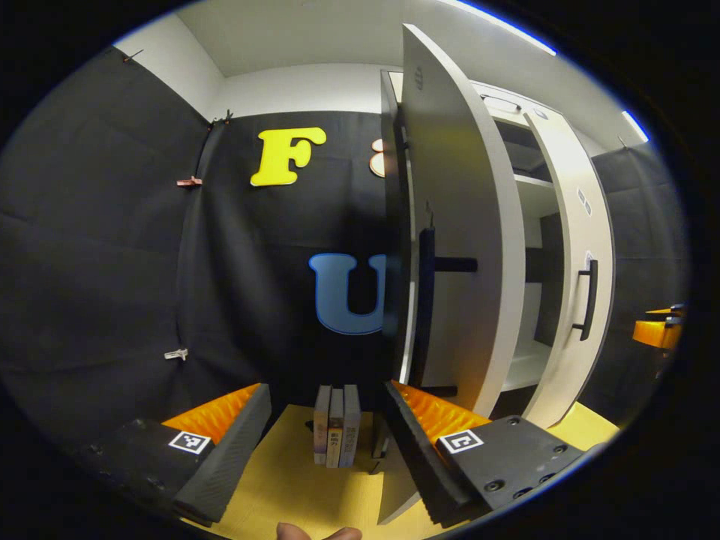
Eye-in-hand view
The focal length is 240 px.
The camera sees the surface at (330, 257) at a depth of 82.7 centimeters.
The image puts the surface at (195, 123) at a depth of 63.2 centimeters.
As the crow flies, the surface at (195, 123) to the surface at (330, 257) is 87.3 centimeters.
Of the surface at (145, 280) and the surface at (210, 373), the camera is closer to the surface at (145, 280).
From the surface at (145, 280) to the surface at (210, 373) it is 44.6 centimeters.
